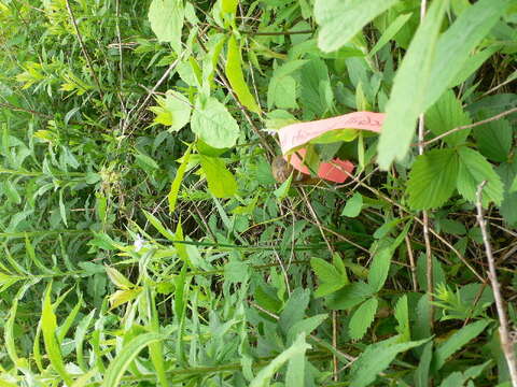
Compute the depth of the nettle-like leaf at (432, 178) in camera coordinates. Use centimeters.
76 centimeters.

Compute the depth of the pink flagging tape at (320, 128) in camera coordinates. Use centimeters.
79 centimeters.

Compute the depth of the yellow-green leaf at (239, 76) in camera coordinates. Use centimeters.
84 centimeters.

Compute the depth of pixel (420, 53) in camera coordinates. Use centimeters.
49 centimeters.

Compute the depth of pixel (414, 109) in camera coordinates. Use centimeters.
48 centimeters.

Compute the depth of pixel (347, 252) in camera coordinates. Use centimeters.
103 centimeters.

